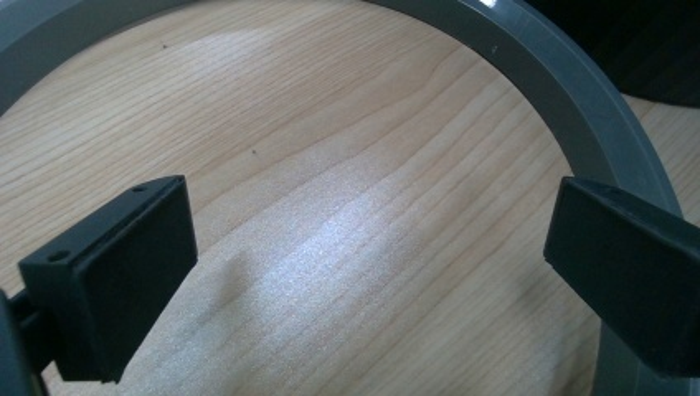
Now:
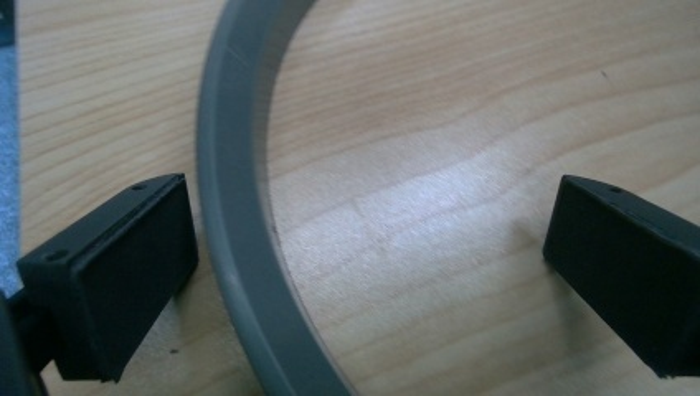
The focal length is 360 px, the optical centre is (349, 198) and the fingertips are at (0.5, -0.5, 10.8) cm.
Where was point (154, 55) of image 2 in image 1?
out of view
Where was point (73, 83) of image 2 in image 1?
out of view
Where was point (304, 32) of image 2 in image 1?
out of view
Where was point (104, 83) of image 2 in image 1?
out of view
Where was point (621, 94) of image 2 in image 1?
[269, 168]
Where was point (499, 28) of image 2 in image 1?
[159, 133]
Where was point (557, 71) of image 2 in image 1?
[211, 162]
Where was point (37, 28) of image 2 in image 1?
out of view
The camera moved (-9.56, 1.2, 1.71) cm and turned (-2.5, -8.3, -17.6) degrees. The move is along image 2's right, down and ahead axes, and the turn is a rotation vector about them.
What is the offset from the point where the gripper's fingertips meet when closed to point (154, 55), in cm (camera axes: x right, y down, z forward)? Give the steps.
Match in image 1: out of view, so can't triangulate
Depth: about 12.0 cm
Right of the camera = (x - centre x) * depth / focal length = (154 - 349) * 12.0 / 360 = -6.5 cm
Down from the camera = (y - centre y) * depth / focal length = (55 - 198) * 12.0 / 360 = -4.8 cm
Offset = (right, down, depth) - fingertips = (-6.5, -4.8, 12.0) - (0.5, -0.5, 10.8) = (-7.0, -4.3, 1.2) cm
Between the fingers? no
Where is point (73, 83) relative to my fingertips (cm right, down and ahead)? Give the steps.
Match in image 1: out of view, so can't triangulate
Depth: about 11.5 cm
Right of the camera: about -9.0 cm
Down from the camera: about -3.7 cm
Offset = (right, down, depth) - fingertips = (-9.0, -3.7, 11.5) - (0.5, -0.5, 10.8) = (-9.5, -3.2, 0.7) cm
Between the fingers? no
